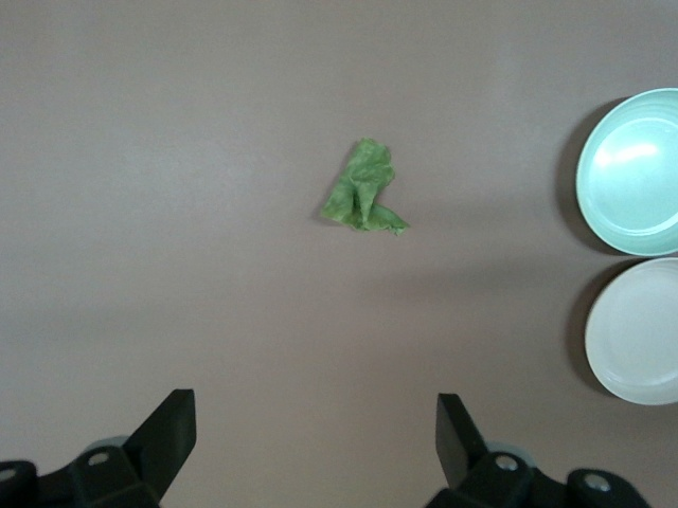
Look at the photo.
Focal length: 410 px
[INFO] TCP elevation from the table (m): 0.37
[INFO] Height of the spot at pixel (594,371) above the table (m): 0.02
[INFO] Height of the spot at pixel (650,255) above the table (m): 0.02
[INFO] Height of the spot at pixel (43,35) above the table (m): 0.00
